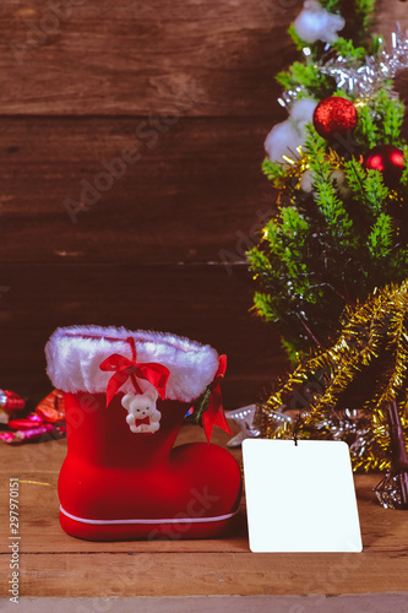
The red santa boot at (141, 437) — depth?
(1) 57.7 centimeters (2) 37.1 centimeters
1
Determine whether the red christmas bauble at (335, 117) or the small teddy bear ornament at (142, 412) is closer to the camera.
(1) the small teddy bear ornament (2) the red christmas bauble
1
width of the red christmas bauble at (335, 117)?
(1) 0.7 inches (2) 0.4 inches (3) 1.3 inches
3
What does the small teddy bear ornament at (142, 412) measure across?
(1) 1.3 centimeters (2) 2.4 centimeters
2
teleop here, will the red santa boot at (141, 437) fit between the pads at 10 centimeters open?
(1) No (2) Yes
1
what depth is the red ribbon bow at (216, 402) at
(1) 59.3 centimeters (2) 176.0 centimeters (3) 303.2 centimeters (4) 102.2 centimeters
1
